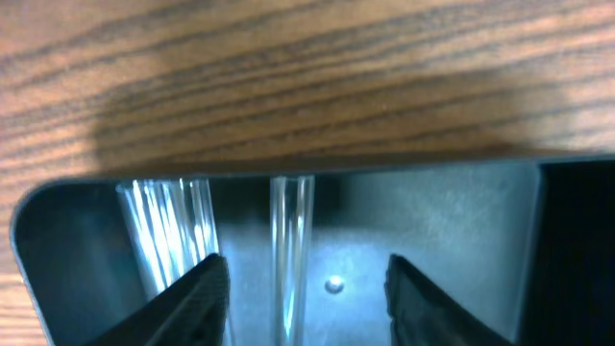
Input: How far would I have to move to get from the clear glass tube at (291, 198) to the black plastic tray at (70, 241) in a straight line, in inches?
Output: Roughly 3.1 inches
